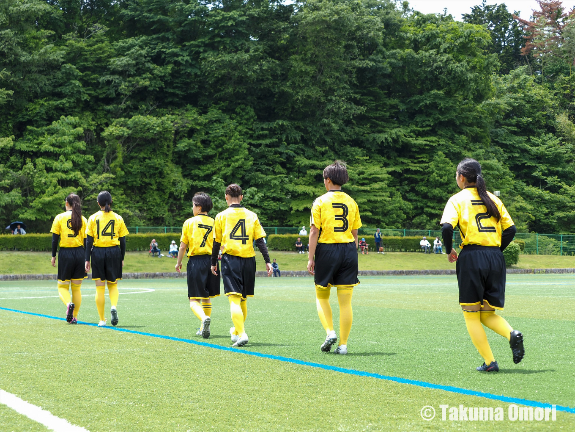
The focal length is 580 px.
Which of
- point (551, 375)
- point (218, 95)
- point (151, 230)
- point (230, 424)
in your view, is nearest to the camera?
point (230, 424)

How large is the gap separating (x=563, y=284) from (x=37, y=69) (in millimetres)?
35383

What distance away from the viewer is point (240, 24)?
1762 inches

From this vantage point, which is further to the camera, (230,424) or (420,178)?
(420,178)

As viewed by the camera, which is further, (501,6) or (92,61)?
(501,6)

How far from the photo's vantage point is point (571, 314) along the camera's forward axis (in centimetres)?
1078

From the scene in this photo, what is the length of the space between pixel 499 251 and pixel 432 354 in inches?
57.6

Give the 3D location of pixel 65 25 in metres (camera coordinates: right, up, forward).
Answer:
(-17.75, 15.18, 46.31)

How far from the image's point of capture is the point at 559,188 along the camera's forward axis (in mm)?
55938

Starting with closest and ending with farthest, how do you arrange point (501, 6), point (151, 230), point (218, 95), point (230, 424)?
point (230, 424), point (151, 230), point (218, 95), point (501, 6)

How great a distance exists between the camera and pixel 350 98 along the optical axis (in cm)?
4988

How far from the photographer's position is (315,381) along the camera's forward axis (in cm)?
476

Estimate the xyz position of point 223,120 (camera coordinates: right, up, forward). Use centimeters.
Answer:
(-503, 743, 4519)

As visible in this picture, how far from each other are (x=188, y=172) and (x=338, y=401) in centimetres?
4154

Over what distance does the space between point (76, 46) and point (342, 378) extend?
42338 millimetres

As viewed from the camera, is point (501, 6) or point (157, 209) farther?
point (501, 6)

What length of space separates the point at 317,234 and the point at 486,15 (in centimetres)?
7944

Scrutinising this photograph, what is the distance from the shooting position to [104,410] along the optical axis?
154 inches

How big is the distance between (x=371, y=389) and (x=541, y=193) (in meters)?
55.0

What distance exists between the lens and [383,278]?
27.6 m

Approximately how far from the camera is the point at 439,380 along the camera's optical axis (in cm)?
477

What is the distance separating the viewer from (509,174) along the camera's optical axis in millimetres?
54219

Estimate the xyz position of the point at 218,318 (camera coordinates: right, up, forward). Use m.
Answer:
(-1.24, -1.83, 10.38)
